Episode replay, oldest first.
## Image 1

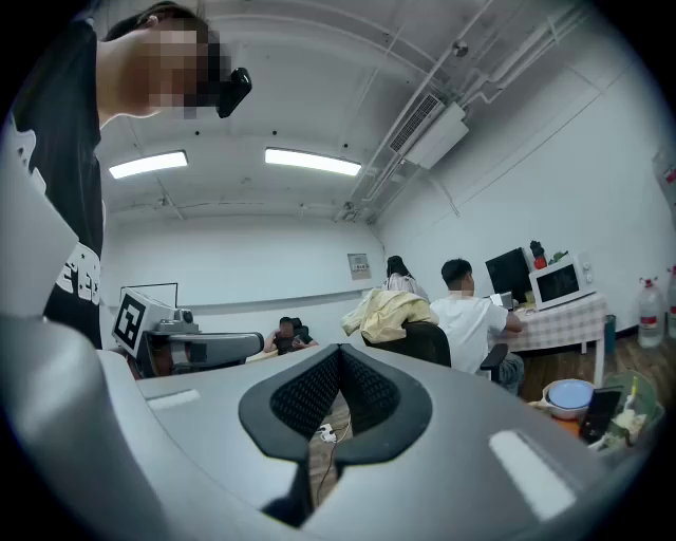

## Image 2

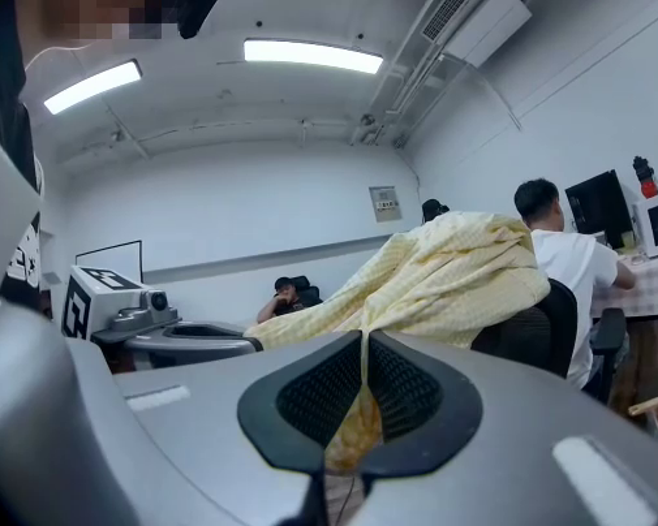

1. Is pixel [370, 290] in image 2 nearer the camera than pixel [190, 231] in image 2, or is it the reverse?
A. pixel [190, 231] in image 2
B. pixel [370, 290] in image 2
B
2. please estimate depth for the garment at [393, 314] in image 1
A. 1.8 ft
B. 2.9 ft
A
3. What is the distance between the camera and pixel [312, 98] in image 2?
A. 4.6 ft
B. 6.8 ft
B
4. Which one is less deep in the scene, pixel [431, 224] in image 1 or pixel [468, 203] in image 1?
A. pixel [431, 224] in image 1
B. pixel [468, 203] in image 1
B
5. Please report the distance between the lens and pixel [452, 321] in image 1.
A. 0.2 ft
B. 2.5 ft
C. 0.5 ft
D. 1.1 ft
B
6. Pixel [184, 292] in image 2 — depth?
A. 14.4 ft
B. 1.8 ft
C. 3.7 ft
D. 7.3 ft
D
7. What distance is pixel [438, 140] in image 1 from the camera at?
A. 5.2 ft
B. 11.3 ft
A
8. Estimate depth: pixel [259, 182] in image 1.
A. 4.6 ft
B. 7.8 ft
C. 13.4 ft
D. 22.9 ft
B
